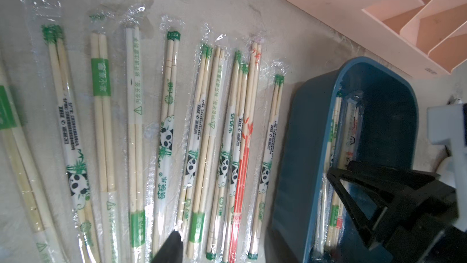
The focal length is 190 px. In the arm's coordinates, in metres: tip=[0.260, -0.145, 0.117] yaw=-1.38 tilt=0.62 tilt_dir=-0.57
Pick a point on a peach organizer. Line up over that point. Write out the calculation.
Peach organizer: at (384, 13)
Where the gripper would land: (181, 185)
Offset right in the picture ≈ 0.252 m
Offset up in the picture ≈ 0.186 m
Picture right, in the arm's axes = (cos(yaw), sin(yaw)) = (cos(-1.38), sin(-1.38)) = (0.190, -0.982)
Picture up, in the arm's axes = (-sin(yaw), cos(yaw)) = (0.982, 0.190)
Move = offset right × picture right + offset up × picture up = 0.252 × (0.190, -0.982) + 0.186 × (0.982, 0.190) = (0.231, -0.212) m
New position = tip + move = (0.260, -0.145) + (0.231, -0.212) = (0.491, -0.357) m
Distance to move = √(0.231² + (-0.212)²) = 0.314 m
Already lined up (within 0.02 m)? 0.314 ≥ 0.02, so no
